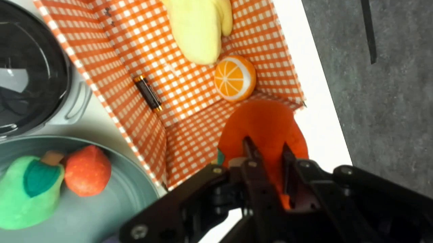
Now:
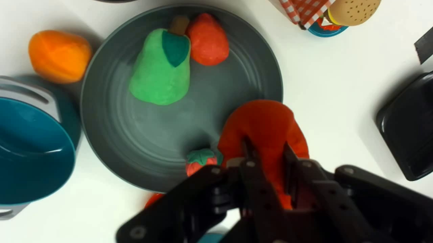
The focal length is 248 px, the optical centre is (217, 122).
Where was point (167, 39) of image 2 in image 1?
[33, 168]
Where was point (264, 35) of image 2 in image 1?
hidden
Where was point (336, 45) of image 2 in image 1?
hidden
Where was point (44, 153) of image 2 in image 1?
out of view
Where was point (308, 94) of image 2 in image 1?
hidden
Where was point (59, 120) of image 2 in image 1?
out of view
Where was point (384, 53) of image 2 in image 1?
hidden
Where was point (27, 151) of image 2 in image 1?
out of view
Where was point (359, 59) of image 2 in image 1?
hidden
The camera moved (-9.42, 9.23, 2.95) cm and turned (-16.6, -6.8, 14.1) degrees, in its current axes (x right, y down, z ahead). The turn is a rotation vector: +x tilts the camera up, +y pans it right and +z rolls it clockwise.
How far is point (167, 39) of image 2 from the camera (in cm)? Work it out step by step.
Same point in image 1: (33, 168)
Lens distortion: small
With the camera's turn undone = (33, 168) rotated by (16.6, 6.8, -14.1) degrees = (86, 131)
Parallax in y = 131 - 39 = 92 px
Pixels from centre = 131 - 122 = 9 px
Depth = (focal length × move down - pixels from centre × move ahead) / parallax = (248 × 9.23 - 9 × 2.95) / 92 = (2289.04 - 26.55) / 92 = 2262.49 / 92 = 24.6 cm
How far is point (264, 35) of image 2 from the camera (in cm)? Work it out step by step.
Same point in image 1: hidden, so can't triangulate
Estimated depth ≈ 33.3 cm
